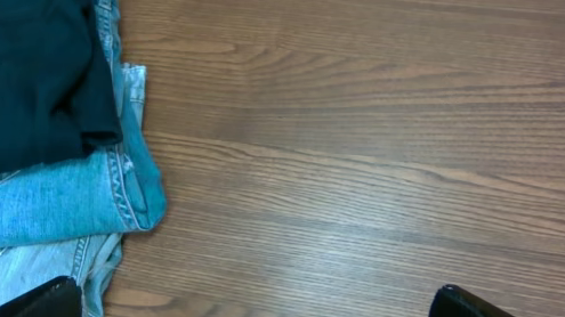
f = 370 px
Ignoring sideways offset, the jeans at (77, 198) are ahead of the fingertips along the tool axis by 0.19 meters.
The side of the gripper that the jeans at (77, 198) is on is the left.
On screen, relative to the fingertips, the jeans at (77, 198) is higher.
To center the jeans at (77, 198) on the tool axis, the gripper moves 0.15 meters left and 0.08 meters down.
